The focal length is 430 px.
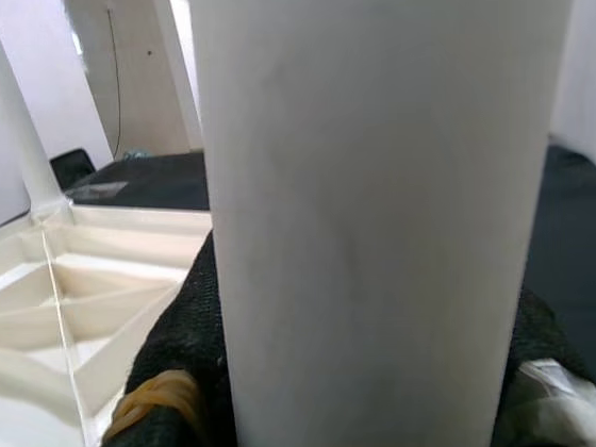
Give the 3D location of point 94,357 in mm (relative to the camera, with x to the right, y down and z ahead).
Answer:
(-122, 80, 259)

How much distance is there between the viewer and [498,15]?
0.154 ft

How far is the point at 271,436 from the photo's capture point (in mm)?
58

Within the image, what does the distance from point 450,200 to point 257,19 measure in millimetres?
31

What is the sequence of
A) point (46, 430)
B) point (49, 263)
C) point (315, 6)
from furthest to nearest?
point (49, 263) > point (46, 430) > point (315, 6)

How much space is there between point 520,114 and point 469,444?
4.5cm

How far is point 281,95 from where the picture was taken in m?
0.05

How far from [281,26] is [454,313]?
4.2 centimetres

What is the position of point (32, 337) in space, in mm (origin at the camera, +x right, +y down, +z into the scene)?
(-186, 80, 303)

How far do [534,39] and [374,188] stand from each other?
0.081 ft

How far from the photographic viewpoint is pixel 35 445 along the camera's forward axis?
0.743 ft

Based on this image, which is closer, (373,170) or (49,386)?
(373,170)

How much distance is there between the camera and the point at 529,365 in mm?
64

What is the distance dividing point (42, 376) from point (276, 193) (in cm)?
27.1

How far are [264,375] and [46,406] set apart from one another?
0.822 feet

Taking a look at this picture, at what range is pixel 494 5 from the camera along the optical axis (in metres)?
0.05

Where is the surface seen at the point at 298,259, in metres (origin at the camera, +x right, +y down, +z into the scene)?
(0.000, 0.005, 0.057)

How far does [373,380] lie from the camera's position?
0.06 meters

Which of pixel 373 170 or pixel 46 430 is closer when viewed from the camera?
pixel 373 170

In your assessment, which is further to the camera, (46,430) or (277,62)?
(46,430)

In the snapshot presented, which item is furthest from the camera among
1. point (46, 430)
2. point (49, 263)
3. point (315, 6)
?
point (49, 263)

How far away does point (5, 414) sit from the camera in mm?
249

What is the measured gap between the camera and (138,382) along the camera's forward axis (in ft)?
0.20
